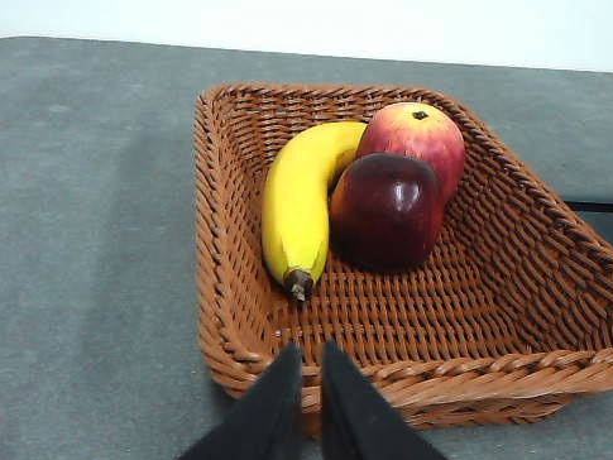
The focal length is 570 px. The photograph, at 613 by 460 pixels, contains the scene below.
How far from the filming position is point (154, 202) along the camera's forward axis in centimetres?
39.0

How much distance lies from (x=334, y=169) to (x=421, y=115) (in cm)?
6.4

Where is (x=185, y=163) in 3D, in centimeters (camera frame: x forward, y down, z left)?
(44.1, -5.1, 9.3)

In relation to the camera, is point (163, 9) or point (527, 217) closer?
point (527, 217)

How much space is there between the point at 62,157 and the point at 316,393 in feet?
1.062

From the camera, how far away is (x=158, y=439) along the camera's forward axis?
23.9 centimetres

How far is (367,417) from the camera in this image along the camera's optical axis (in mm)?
89

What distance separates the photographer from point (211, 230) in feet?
0.857

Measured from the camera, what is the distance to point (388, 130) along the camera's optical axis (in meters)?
0.347

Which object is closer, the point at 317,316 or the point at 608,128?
the point at 317,316

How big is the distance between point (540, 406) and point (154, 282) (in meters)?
0.204

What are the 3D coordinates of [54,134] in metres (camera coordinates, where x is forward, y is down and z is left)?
(0.464, -0.077, 0.202)

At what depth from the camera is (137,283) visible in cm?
31.9

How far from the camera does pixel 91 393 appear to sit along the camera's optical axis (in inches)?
10.05

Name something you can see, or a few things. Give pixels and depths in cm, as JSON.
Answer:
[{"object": "red-orange peach-like fruit", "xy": [416, 138], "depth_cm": 34.1}, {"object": "yellow banana", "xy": [300, 204], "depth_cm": 31.3}, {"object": "dark red round fruit", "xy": [384, 212], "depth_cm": 30.2}]

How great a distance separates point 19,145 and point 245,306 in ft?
0.945

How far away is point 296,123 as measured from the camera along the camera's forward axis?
0.424 meters

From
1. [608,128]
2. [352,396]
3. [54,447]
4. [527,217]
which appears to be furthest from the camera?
[608,128]
